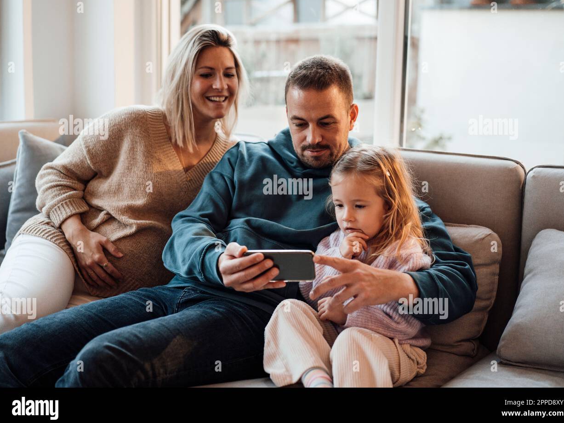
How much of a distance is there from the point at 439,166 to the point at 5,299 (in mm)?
1351

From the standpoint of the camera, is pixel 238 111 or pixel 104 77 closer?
pixel 238 111

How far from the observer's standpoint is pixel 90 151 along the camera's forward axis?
193 cm

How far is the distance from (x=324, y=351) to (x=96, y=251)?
845 mm

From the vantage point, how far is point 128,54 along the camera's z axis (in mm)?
2756

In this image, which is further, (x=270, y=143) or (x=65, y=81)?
(x=65, y=81)

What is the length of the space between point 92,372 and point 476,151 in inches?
65.6

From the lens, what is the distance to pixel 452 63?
7.46 ft

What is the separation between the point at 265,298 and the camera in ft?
5.13

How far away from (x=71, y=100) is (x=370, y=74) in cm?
148

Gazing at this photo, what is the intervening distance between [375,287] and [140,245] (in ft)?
2.85

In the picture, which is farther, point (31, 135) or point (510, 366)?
point (31, 135)

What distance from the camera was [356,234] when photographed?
148cm

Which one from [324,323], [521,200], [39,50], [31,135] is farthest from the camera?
[39,50]

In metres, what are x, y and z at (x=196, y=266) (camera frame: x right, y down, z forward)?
(-0.23, 0.15, 1.52)

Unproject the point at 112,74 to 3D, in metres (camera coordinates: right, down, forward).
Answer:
(-0.80, -0.65, 2.70)

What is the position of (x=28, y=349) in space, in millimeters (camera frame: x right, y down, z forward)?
(-627, 340, 1422)

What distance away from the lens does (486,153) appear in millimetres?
2257

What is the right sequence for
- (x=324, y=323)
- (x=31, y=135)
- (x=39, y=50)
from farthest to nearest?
(x=39, y=50), (x=31, y=135), (x=324, y=323)

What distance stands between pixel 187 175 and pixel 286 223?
0.45 m

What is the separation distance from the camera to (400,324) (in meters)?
1.41

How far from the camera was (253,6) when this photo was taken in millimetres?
2657

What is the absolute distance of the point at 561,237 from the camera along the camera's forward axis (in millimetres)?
1567
